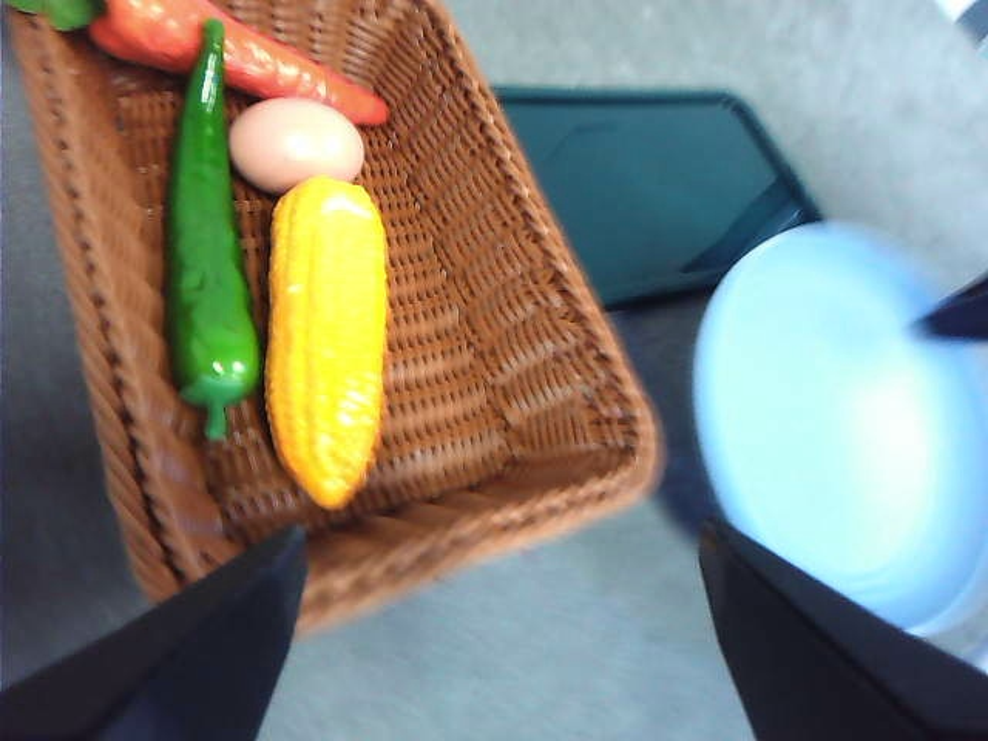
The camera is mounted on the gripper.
[request] For the gripper to line up with the flat black tray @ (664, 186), what vertical move in the end effector's frame is needed?
[reply] Looking through the wrist camera, the vertical separation between the gripper's forward line and the flat black tray is 0.021 m up.
[request] For the gripper to line up with the green pepper, what vertical move in the end effector's frame is needed?
[reply] Looking through the wrist camera, the vertical separation between the gripper's forward line and the green pepper is 0.014 m up.
[request] For the gripper to line up with the tan egg, what vertical move in the end effector's frame is needed?
[reply] Looking through the wrist camera, the vertical separation between the gripper's forward line and the tan egg is 0.057 m up.
[request] Operator question: is the green pepper to the gripper's left in this view?
[reply] Yes.
[request] need to line the fingers up with the tan egg, which way, left or right?
[reply] Relative to the end effector, the tan egg falls on the left.
[request] Must the jaws be moved left so they line up with the yellow corn?
[reply] Yes.
[request] Along the tool's pointing axis, how far past the tip is the brown wicker basket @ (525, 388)?
[reply] The forward distance from the fingertips along the gripper's pointing direction to the brown wicker basket is 0.198 m.
[request] Forward gap along the tool axis between gripper tips and the flat black tray?
[reply] The fingertips would draw even with the flat black tray after a forward move of 0.393 m.
